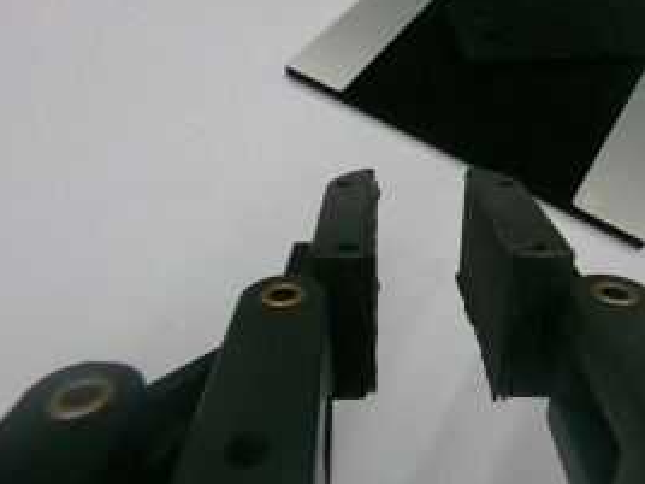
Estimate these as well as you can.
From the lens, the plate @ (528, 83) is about 216 mm away.
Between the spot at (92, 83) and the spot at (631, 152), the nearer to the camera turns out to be the spot at (631, 152).
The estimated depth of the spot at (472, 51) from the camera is 222 mm.
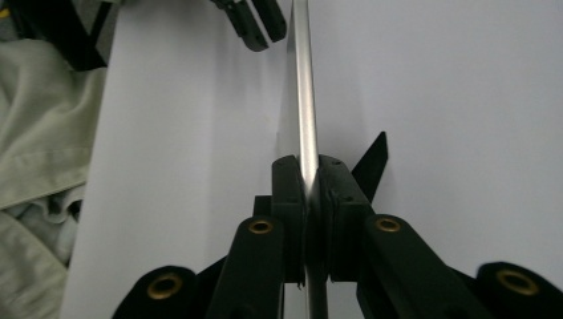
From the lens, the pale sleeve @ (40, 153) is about 287 mm away.
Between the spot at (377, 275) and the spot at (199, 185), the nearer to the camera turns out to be the spot at (377, 275).
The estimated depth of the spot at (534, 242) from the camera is 228 mm.
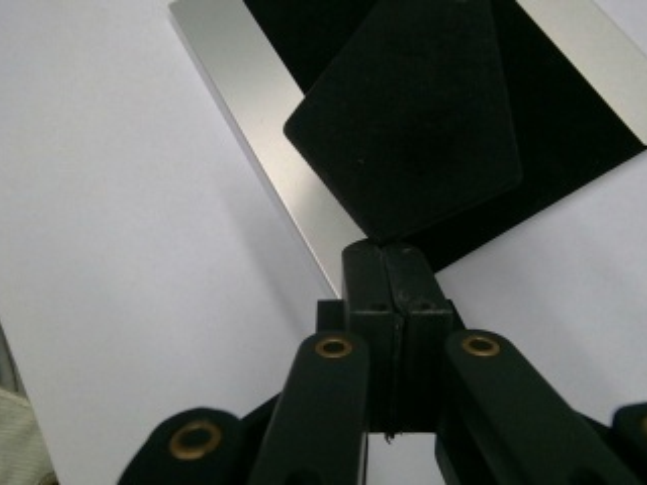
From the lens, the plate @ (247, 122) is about 177 mm away.
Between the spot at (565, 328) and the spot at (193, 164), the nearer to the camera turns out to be the spot at (565, 328).
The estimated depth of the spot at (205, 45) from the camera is 188 mm.
